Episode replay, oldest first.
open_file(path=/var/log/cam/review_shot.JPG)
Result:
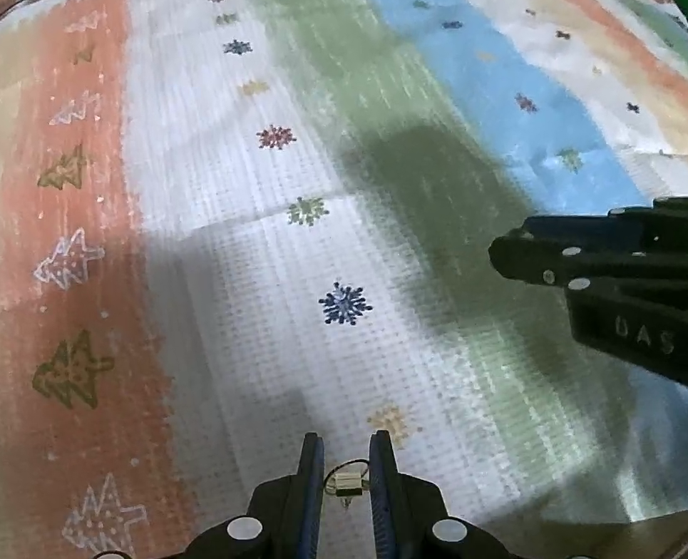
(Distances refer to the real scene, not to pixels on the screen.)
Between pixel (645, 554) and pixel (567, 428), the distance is 7.8 cm.
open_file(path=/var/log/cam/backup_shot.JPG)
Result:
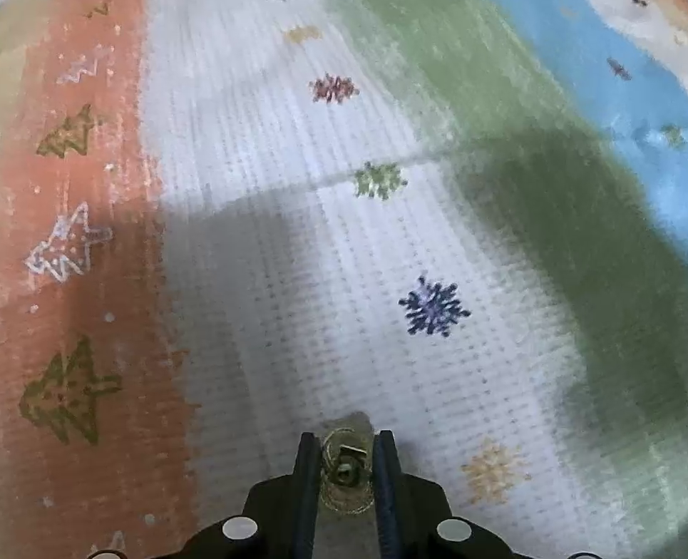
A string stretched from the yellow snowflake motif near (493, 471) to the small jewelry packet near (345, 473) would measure 4.8 cm.
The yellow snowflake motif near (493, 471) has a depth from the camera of 12.4 cm.
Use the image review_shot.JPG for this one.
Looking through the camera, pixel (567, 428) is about 18.4 cm away.
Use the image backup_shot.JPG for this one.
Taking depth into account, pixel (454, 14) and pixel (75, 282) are 25.8 cm apart.
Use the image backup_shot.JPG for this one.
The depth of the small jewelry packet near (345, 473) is 12.2 cm.
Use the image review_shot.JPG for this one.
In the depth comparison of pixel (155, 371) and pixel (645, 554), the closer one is pixel (645, 554).
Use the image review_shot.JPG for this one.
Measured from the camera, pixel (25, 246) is 20.3 cm away.
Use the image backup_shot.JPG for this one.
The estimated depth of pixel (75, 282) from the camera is 14.9 cm.
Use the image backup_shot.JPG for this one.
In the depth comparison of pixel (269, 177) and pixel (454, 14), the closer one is pixel (269, 177).
